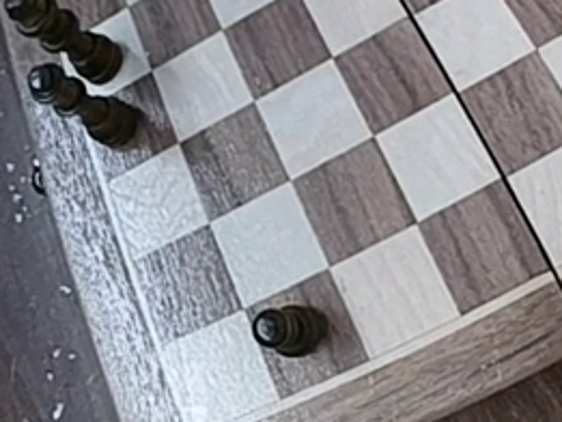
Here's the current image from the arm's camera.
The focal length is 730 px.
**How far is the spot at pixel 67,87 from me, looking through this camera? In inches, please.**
8.5 in

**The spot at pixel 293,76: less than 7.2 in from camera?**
no

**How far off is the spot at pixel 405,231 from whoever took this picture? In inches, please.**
8.5 in

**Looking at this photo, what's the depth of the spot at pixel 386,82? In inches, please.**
8.9 in

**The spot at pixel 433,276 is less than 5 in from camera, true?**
no

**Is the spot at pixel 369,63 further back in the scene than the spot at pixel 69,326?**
no

